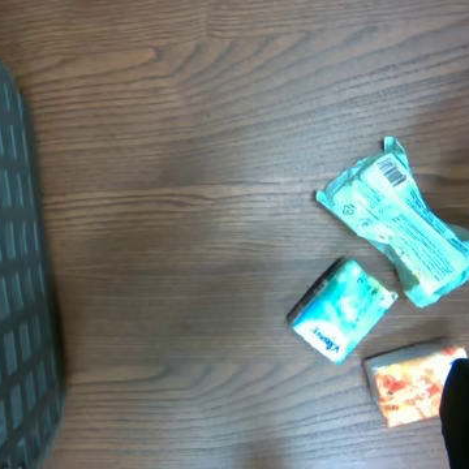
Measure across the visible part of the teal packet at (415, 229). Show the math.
True span ≈ 12.1 cm
Endpoints: (355, 164), (464, 281)
Span in pixels = sqrt((464 - 355)^2 + (281 - 164)^2) = 160 px
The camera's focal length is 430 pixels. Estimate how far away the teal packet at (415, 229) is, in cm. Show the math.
Depth = focal length * true span / span in pixels = 430 * 12.1 / 160 = 32.5 cm
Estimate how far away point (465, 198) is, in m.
0.349
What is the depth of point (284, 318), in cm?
37.4
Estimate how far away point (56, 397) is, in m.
0.359
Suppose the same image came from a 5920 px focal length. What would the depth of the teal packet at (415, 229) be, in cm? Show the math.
Depth = focal length * true span / span in pixels = 5920 * 12.1 / 160 = 447.7 cm
